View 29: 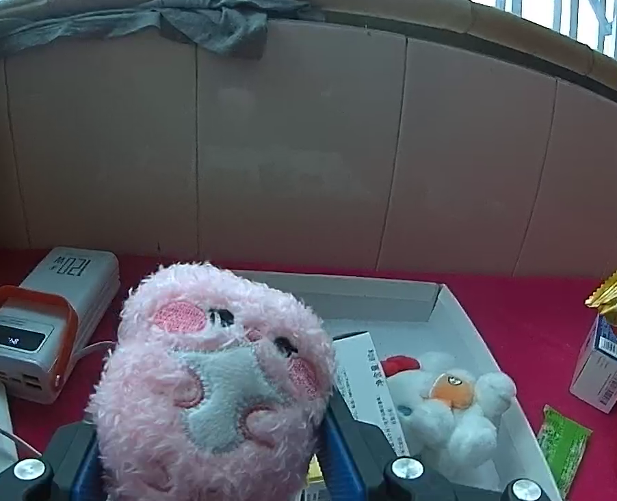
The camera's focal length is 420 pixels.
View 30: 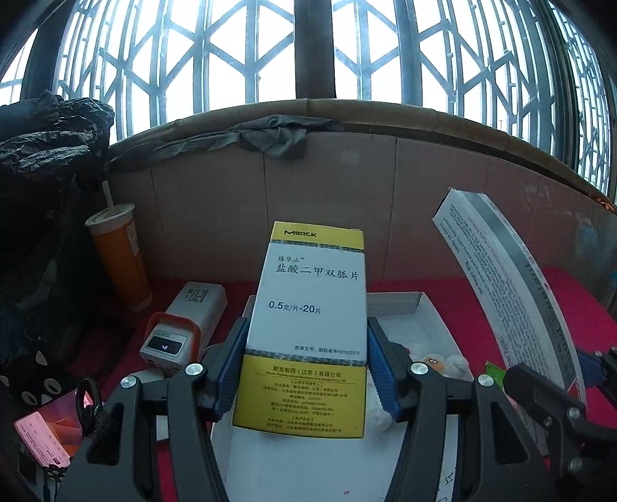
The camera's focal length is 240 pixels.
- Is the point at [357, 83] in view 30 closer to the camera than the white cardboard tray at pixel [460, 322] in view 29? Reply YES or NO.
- NO
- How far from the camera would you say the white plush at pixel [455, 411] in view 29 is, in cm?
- 22.0cm
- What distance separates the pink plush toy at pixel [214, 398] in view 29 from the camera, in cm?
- 8.3cm
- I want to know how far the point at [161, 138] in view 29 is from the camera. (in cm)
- 37.4cm
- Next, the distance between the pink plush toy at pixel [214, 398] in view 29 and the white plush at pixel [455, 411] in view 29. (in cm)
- 18.3cm
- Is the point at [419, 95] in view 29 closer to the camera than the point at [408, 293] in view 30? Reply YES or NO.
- NO
